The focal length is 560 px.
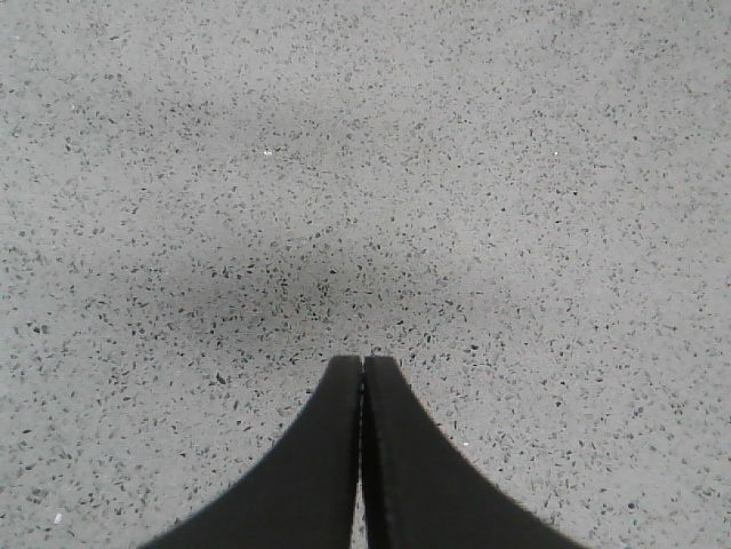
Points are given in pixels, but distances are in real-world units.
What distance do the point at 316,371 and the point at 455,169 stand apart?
0.13 meters

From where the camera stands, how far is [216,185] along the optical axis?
286 millimetres

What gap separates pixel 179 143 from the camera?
0.29 meters

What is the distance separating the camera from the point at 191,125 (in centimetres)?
29.5

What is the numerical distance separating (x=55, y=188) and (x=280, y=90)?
12.3 cm

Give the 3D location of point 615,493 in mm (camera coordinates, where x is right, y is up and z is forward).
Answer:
(113, -104, 253)

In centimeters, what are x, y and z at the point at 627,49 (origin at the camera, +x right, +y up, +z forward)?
(15.7, 12.4, 33.5)

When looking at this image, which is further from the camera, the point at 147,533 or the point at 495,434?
the point at 495,434

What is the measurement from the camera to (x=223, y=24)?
317mm

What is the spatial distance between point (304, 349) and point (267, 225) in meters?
0.07

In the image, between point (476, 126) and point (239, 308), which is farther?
point (476, 126)

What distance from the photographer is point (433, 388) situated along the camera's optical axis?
26.1 centimetres

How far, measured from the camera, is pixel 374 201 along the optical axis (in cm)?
29.0

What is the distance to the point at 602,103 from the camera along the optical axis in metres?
0.32

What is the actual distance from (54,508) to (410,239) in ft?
0.64

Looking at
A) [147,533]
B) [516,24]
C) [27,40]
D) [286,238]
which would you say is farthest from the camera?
[516,24]

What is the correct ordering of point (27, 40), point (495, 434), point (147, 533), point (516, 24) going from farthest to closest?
point (516, 24), point (27, 40), point (495, 434), point (147, 533)

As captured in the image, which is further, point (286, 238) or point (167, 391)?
point (286, 238)

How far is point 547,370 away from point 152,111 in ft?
0.78

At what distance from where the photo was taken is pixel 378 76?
315mm

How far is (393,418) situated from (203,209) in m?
0.22

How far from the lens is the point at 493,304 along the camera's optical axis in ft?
0.91

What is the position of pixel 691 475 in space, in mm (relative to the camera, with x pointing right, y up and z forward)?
(150, -97, 258)
